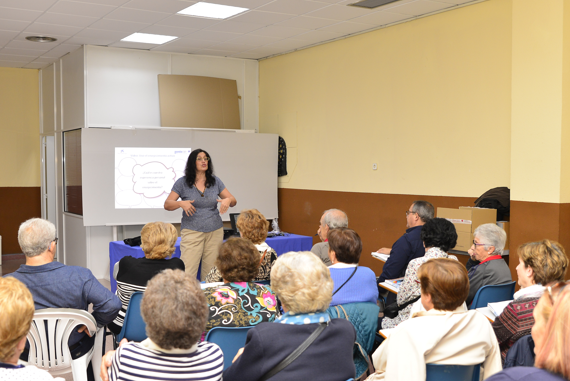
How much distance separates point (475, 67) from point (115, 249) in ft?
14.9

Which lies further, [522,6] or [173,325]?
[522,6]

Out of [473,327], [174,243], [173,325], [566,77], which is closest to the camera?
[173,325]

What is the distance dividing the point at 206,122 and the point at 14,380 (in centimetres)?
733

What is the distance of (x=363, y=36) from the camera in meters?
7.32

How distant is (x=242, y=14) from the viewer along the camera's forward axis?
6514 mm

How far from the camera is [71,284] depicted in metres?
2.95

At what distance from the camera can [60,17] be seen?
6530mm

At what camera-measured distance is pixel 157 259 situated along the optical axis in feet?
11.4

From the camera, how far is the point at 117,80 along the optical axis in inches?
323

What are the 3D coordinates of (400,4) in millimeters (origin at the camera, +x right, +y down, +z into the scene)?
(1160, -1864, 6090)

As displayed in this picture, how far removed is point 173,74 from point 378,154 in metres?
3.31

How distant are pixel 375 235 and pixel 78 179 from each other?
13.3 feet

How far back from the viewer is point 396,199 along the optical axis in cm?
688

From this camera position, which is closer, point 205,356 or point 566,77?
point 205,356

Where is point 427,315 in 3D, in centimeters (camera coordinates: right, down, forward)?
(53, 46, 218)

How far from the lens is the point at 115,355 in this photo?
1.78 metres

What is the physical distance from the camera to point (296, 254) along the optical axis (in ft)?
7.19

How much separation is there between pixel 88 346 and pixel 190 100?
5917 mm

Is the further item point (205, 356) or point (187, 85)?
point (187, 85)

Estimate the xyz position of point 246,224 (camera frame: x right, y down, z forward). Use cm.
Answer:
(-26, 23, 405)

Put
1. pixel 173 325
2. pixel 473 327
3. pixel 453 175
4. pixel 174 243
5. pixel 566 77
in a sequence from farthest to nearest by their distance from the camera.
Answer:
1. pixel 453 175
2. pixel 566 77
3. pixel 174 243
4. pixel 473 327
5. pixel 173 325

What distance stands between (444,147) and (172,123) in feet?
12.9
